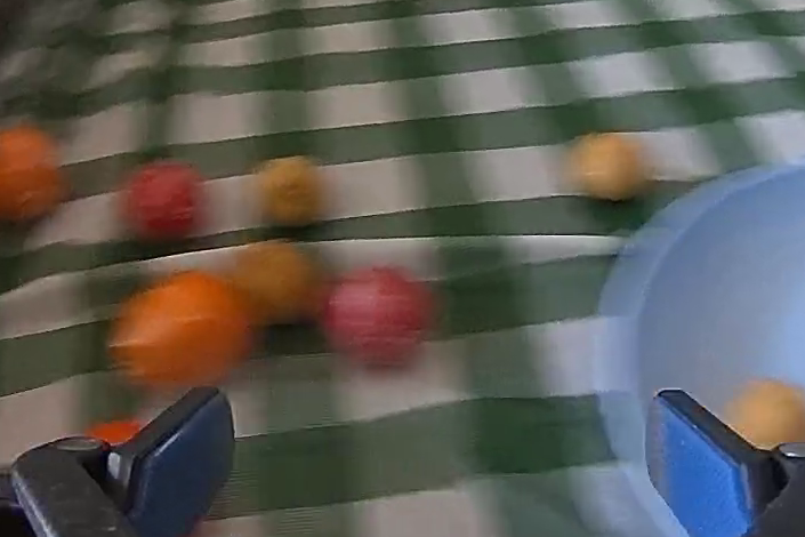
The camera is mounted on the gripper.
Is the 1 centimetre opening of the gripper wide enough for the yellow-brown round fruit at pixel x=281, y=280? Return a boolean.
false
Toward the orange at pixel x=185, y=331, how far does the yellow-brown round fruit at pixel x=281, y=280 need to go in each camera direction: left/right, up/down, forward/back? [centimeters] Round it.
left by 2 centimetres / down by 1 centimetre / back by 3 centimetres
